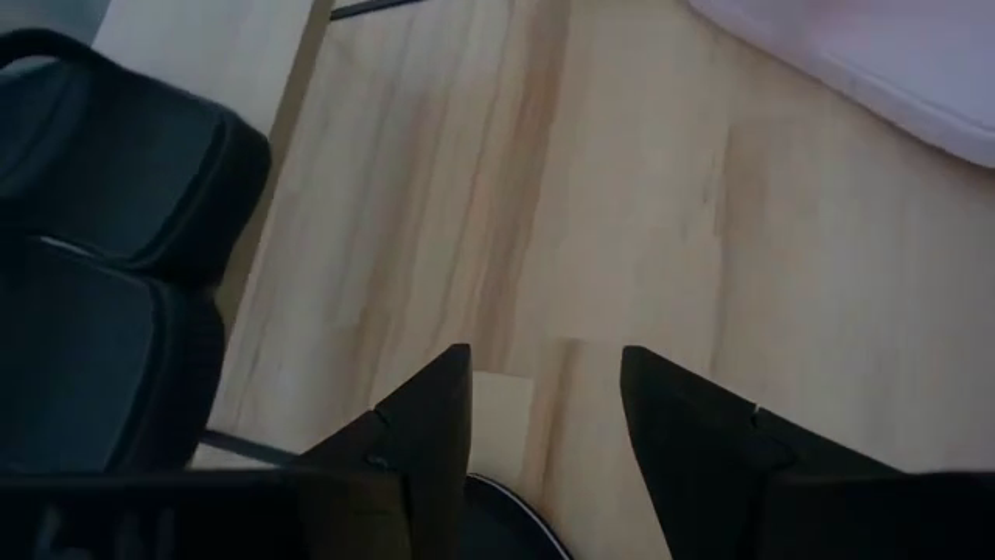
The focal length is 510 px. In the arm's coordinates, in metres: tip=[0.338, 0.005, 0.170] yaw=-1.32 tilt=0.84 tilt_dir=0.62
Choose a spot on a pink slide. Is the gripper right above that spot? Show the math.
Pink slide: pixel (899, 52)
Where the gripper would land: (649, 450)
Error right in the image ≈ 0.154 m
Error up in the image ≈ 0.195 m
Image right, in the arm's axes = (cos(yaw), sin(yaw)) = (cos(-1.32), sin(-1.32)) = (0.248, -0.969)
Image up, in the arm's axes = (-sin(yaw), cos(yaw)) = (0.969, 0.248)
Move = error right · image right + error up · image up = 0.154 · (0.248, -0.969) + 0.195 · (0.969, 0.248) = (0.227, -0.101) m
New position = tip + move = (0.338, 0.005) + (0.227, -0.101) = (0.565, -0.096) m
Distance to move = √(0.227² + (-0.101)²) = 0.248 m
Lined up (within 0.02 m)? 0.248 ≥ 0.02, so no
